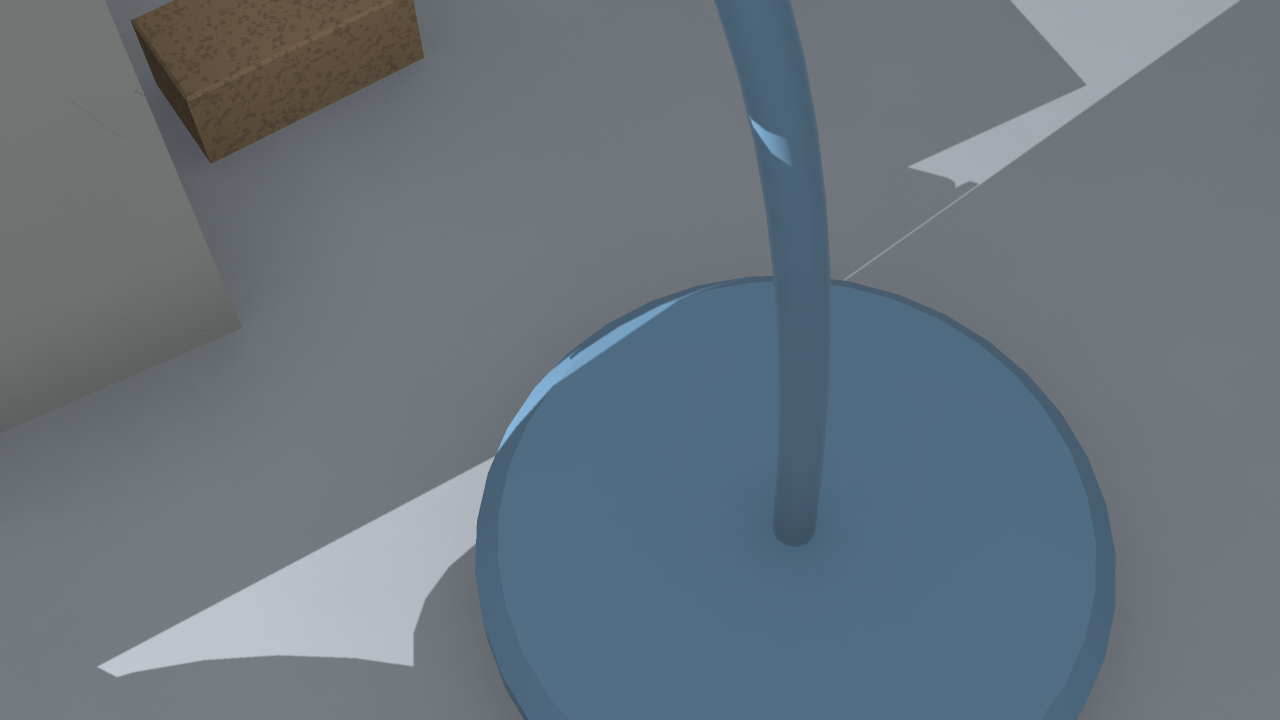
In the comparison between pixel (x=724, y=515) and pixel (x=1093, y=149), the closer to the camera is pixel (x=724, y=515).
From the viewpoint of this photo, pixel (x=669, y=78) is 41 cm away.
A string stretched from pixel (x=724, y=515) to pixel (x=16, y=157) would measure 15 cm.
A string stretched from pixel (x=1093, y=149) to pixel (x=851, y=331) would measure 9 cm.
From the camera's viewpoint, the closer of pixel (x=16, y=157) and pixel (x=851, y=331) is pixel (x=16, y=157).
